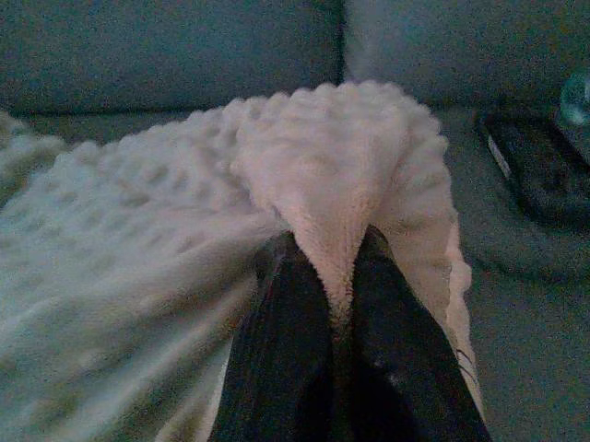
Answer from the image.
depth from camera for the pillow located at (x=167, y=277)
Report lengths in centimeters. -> 8.8cm.
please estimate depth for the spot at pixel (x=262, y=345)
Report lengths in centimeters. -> 5.9cm.
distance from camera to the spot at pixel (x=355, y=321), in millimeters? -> 64mm.
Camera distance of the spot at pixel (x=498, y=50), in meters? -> 0.459m.
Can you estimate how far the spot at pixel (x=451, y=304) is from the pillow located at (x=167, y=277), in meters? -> 0.077m.
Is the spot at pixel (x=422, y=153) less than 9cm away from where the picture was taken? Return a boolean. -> False
